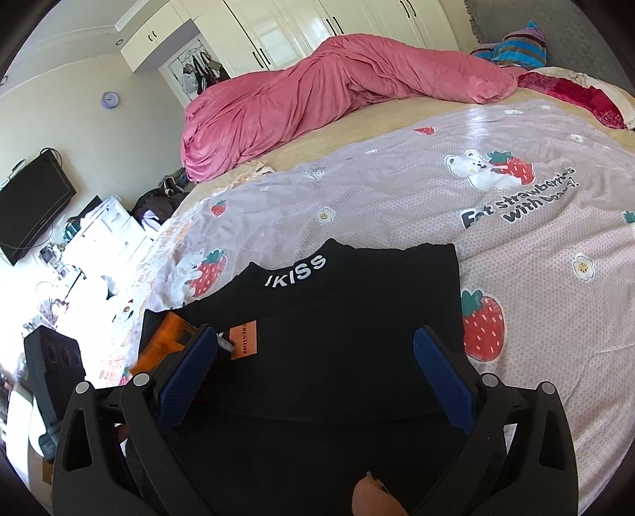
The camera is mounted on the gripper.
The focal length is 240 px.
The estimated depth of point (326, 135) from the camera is 79.8 centimeters.
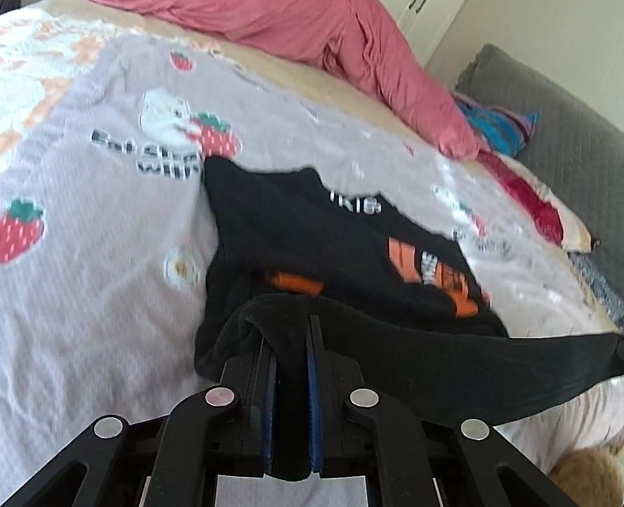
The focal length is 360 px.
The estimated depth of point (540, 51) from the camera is 174.4 centimeters.
